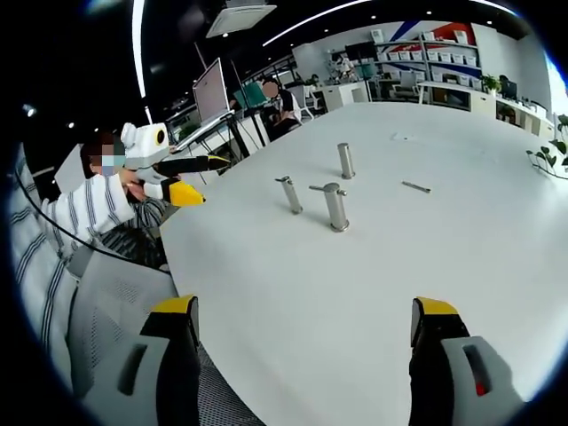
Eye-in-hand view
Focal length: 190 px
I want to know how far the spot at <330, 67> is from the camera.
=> 408 centimetres
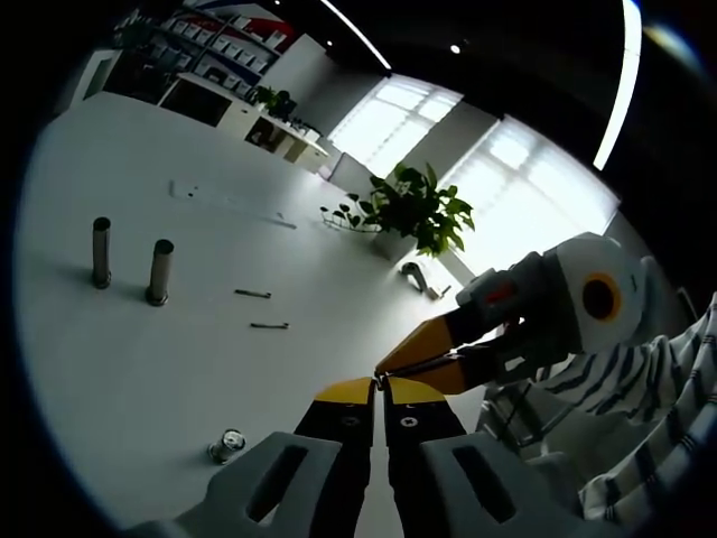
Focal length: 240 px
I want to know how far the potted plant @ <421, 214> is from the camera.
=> 76 centimetres
